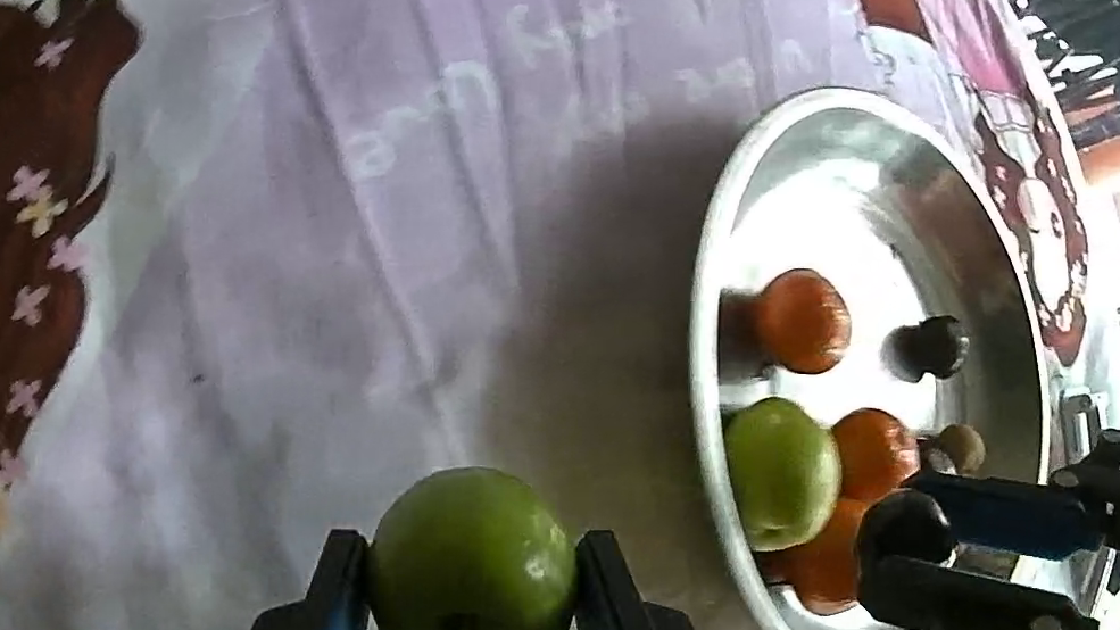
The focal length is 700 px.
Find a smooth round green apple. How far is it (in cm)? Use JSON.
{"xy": [471, 574], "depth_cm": 10.4}
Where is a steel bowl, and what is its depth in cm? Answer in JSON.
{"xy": [838, 184], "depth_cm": 26.7}
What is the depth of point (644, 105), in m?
0.244
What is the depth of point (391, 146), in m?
0.209
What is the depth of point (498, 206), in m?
0.217
